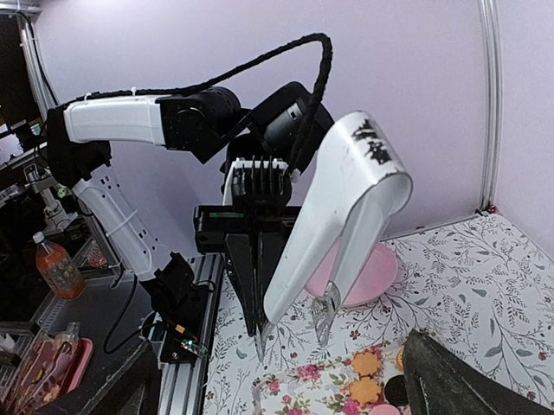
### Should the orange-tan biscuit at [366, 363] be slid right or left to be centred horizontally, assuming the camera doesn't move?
Left

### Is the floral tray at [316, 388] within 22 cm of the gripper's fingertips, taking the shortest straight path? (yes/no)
No

